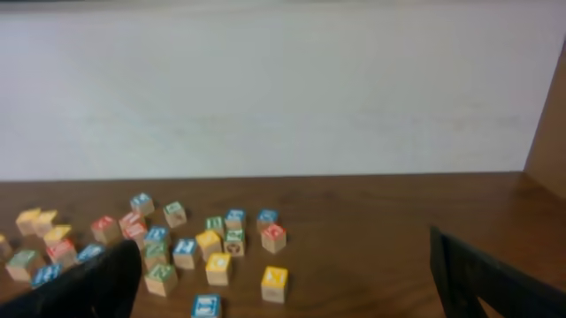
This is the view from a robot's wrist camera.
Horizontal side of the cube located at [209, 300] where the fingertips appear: right
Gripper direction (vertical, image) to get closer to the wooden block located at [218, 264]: down.
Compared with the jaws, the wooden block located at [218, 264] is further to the left in the image.
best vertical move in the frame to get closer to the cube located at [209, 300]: down
